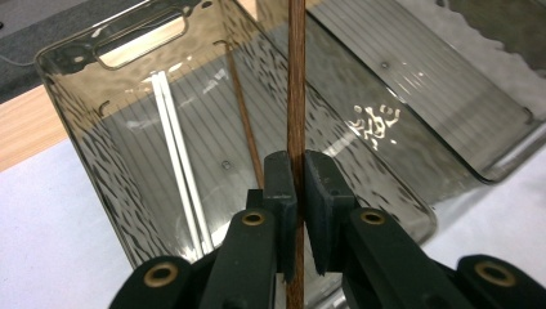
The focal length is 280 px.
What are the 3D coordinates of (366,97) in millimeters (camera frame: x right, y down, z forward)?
(72, -45, 216)

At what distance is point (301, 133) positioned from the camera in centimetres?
9.1

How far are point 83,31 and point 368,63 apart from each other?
0.853ft

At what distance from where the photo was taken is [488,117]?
26.4cm

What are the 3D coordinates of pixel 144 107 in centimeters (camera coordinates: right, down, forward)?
(-12.5, -4.6, 27.2)

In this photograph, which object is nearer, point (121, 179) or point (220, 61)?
point (121, 179)

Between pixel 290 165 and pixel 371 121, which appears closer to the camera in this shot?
pixel 290 165

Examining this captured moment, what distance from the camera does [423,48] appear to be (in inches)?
11.61

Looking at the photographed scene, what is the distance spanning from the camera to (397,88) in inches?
10.92

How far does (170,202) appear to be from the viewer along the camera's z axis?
9.33 inches

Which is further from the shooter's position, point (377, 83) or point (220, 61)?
point (220, 61)

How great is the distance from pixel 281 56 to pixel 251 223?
167 mm

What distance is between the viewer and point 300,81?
0.286 feet

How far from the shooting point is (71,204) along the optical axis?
0.791 ft

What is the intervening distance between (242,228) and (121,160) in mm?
224

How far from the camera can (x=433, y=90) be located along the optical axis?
0.904 ft

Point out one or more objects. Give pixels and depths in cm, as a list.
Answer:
- brown chopstick (296, 83): 8.7 cm

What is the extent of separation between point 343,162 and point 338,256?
0.149 m
